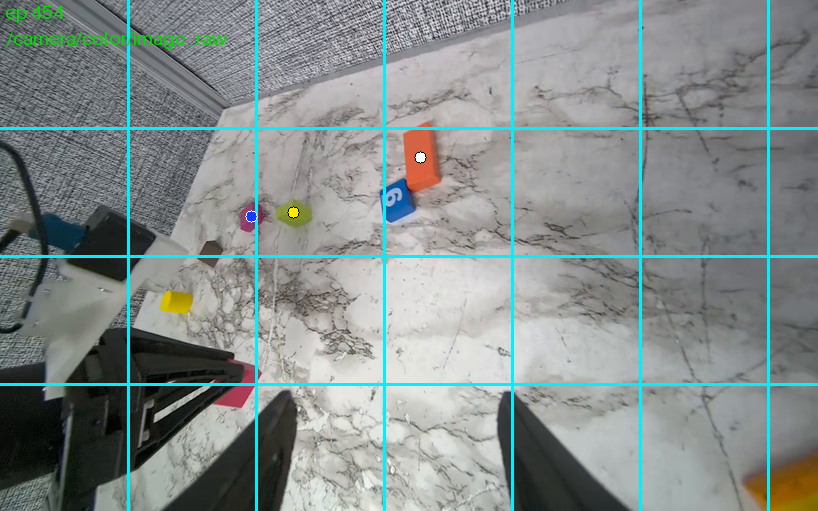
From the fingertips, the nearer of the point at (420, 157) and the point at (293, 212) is the point at (420, 157).
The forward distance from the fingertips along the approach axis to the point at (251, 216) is 318 mm.
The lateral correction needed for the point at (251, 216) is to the left.
